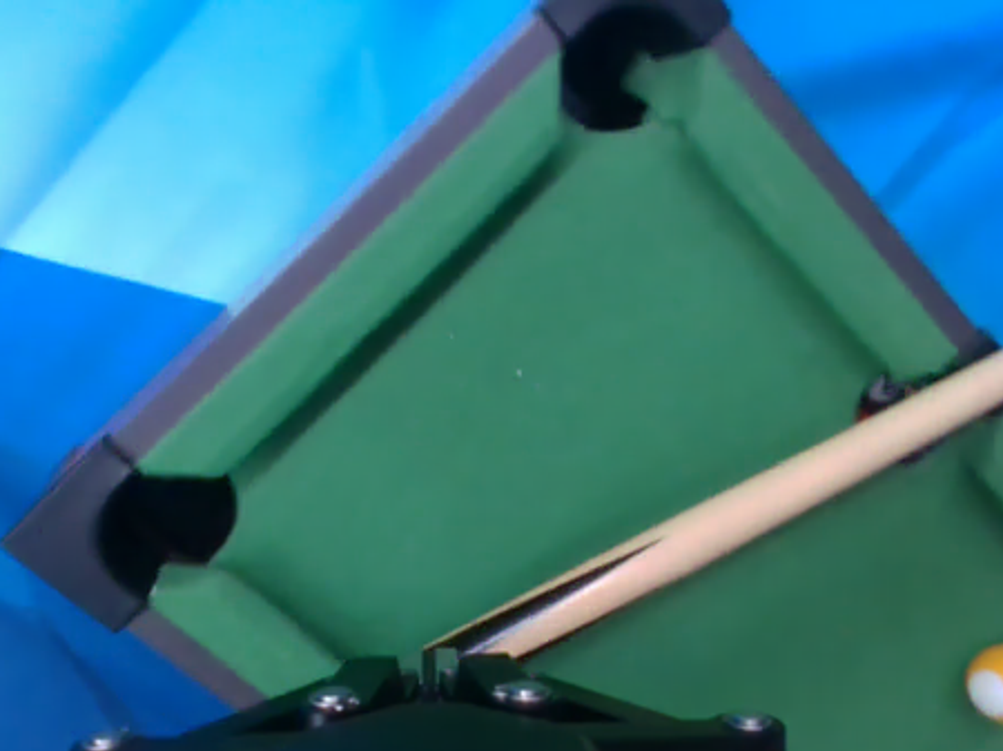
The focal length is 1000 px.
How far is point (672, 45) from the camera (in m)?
0.28
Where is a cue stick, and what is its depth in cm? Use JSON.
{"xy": [676, 547], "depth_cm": 28.2}
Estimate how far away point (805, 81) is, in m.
0.35
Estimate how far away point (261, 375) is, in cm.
26.4
